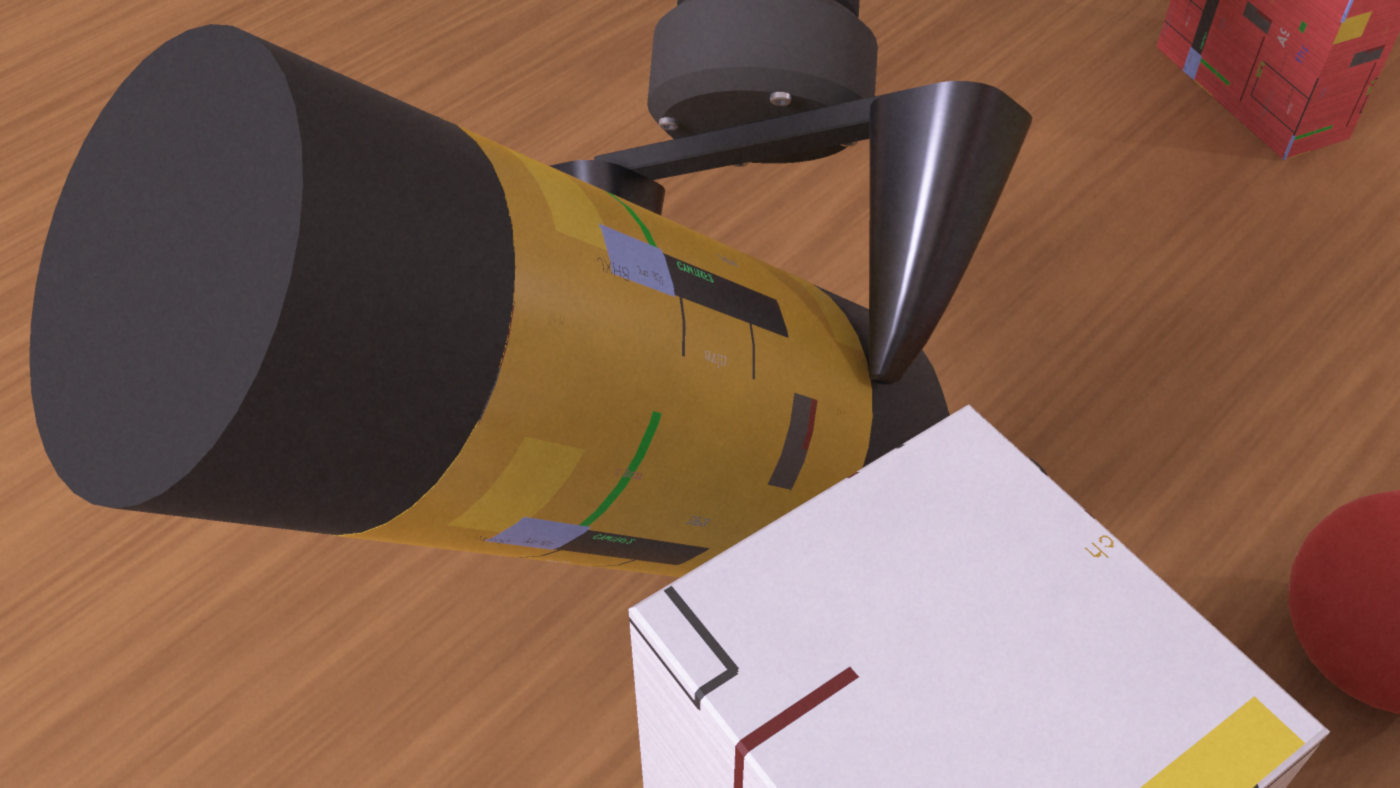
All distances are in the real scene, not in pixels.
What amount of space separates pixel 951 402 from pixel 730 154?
0.19 m

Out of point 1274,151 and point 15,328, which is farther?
point 1274,151

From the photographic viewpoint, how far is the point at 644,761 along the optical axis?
0.24 metres

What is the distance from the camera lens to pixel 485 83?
615 mm

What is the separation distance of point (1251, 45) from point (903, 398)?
362 millimetres

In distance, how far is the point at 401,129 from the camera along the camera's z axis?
20.3 centimetres

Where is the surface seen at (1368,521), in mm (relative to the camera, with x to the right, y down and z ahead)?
(195, 37, 385)

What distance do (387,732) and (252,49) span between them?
260mm

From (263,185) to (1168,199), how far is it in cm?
45.9

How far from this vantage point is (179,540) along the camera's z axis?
17.68 inches

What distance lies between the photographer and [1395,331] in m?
0.51

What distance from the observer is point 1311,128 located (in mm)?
567

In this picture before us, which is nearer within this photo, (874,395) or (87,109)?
(874,395)

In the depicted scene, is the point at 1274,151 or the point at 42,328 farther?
the point at 1274,151

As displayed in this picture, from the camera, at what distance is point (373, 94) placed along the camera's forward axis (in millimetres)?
208

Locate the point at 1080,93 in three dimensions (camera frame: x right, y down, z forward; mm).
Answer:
(176, -139, 609)

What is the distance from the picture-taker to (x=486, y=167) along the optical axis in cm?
21.7
